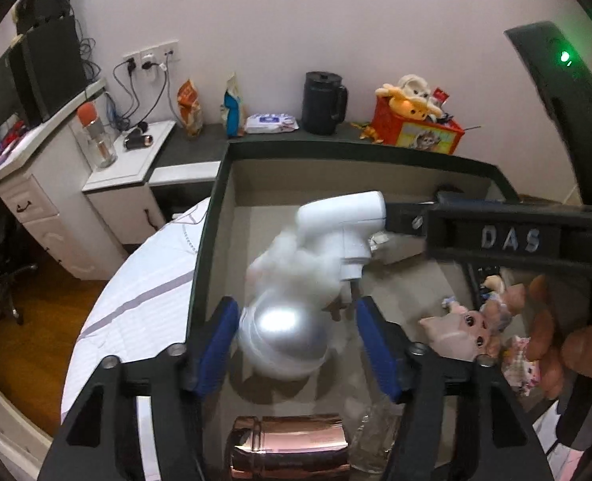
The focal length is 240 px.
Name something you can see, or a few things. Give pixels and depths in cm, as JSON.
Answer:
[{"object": "box", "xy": [211, 231], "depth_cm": 13.8}, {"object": "figurine", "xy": [281, 333], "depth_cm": 10.9}]

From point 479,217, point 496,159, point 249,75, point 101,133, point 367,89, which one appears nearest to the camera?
point 479,217

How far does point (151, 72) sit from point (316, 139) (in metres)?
0.930

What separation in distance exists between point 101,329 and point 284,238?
0.161 m

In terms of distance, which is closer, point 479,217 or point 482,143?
point 479,217

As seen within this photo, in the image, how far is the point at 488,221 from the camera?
6.4 cm

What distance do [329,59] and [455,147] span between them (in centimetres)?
60.3

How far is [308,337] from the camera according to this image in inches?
4.43

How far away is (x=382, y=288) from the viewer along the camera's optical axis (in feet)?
0.560

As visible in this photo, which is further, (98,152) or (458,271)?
(98,152)

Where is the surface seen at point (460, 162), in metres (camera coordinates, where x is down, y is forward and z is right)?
(-0.078, 0.196, 0.165)

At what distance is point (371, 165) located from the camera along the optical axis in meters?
0.200

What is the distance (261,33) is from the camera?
62.8 centimetres

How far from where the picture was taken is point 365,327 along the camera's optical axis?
0.102 meters

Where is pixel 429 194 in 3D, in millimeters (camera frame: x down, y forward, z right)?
(-47, 221, 137)

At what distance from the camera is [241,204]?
0.210 m

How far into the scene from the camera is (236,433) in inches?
3.31

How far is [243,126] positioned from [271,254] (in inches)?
33.33
